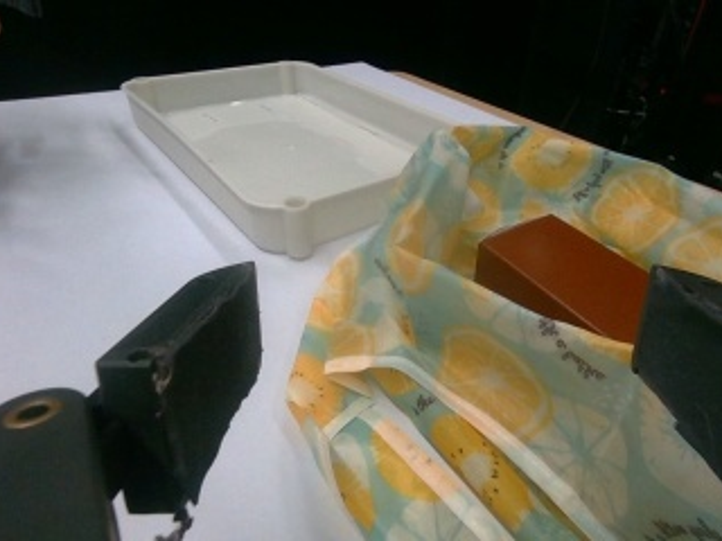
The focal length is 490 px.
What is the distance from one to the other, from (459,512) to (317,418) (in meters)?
0.070

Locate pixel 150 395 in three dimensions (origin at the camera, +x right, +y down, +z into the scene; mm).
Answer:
(-27, 16, 64)

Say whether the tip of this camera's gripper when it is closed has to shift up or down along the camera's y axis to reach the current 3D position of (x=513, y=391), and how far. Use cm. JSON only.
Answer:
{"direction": "down", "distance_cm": 3.9}

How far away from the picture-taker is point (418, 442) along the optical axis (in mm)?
188

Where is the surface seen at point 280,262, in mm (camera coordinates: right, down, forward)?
(-50, -5, 313)

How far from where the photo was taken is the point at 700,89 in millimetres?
1677

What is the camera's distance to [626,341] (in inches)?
6.92

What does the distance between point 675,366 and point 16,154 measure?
0.519 meters

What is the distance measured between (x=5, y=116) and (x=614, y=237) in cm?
58.3

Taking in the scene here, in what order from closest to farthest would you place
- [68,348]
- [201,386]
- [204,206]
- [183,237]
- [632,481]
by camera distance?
[201,386]
[632,481]
[68,348]
[183,237]
[204,206]

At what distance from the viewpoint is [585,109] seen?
1.704 meters

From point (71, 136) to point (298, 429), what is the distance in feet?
1.357

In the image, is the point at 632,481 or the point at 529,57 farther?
the point at 529,57

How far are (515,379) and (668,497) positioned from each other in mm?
60

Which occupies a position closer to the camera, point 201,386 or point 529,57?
point 201,386

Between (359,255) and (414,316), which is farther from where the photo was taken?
(359,255)

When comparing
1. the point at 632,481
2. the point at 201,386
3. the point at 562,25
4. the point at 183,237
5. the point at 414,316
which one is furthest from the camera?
the point at 562,25

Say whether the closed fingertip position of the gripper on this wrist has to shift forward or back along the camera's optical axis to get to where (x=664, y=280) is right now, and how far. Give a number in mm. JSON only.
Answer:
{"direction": "back", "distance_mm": 30}

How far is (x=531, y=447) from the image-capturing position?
0.563 ft

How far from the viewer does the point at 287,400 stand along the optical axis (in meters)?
0.211

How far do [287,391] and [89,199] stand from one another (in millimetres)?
259

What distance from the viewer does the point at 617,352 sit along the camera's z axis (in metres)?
0.138

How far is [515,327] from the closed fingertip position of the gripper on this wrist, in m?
0.059

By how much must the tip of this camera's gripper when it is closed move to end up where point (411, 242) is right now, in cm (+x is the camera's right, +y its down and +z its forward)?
(0.3, -1.8, 8.4)

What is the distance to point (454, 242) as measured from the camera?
0.772 feet

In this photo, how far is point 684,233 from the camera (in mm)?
229

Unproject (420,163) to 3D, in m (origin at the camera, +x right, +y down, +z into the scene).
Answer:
(0.031, -0.055, 0.251)
